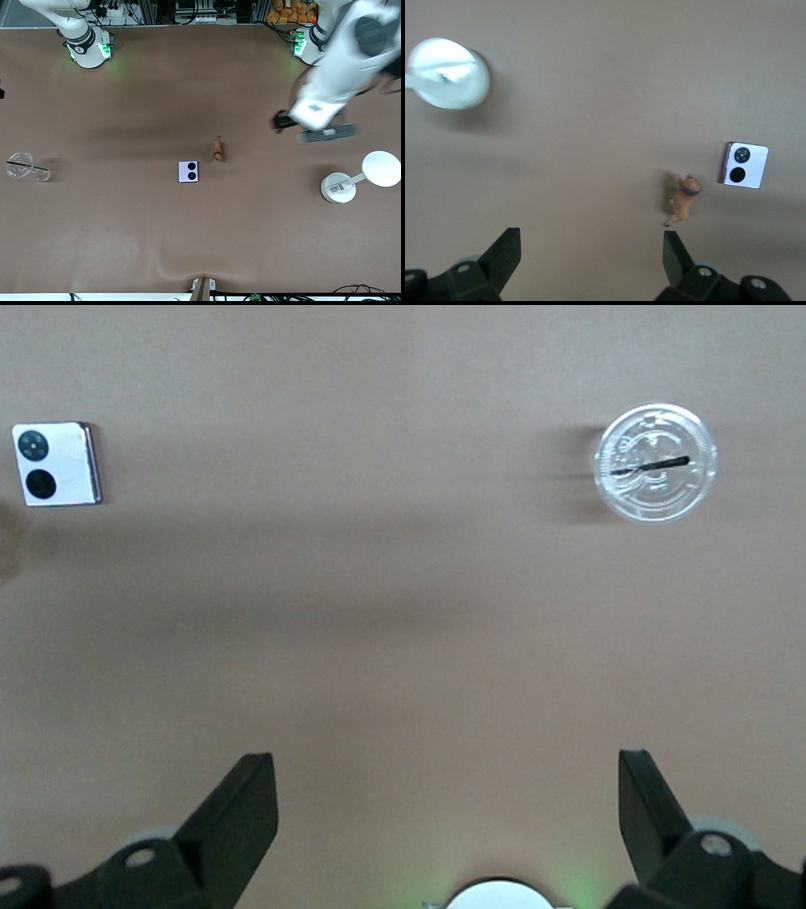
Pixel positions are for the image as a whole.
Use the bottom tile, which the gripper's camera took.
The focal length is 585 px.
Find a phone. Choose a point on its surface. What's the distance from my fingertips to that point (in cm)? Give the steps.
Where the fingertips would meet: pixel (446, 761), depth: about 16.4 cm
Phone: pixel (56, 465), depth: about 60.7 cm
Ahead = object depth - fingertip depth = 60.7 - 16.4 = 44.3 cm
Right of the fingertips: about -44.1 cm
Down from the fingertips: about -14.9 cm
Total distance = sqrt(ahead^2 + right^2 + down^2) = sqrt(44.3^2 + (-44.1)^2 + (-14.9)^2) = 64.3 cm
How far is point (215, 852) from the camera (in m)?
0.12
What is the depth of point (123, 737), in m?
0.69
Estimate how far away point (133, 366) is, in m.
0.60
